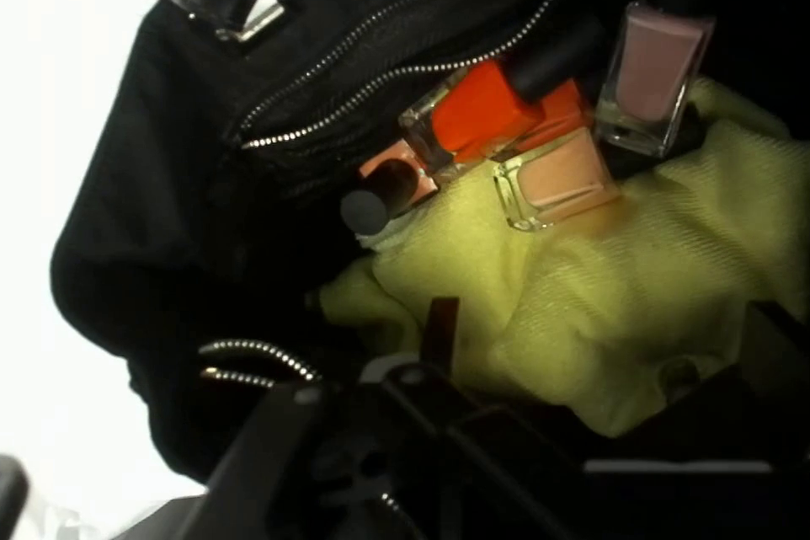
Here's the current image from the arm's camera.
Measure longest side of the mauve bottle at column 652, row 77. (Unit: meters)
Looks like 0.046 meters.

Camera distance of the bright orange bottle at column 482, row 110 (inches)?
It's about 8.2 inches away.

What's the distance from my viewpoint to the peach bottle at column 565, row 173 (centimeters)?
23.5 centimeters or so.

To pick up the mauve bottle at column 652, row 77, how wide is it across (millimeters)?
Probably around 25 millimeters.

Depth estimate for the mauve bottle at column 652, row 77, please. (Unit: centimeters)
It's roughly 19.4 centimeters from the lens.

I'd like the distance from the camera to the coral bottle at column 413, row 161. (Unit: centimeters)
Close to 22.9 centimeters.

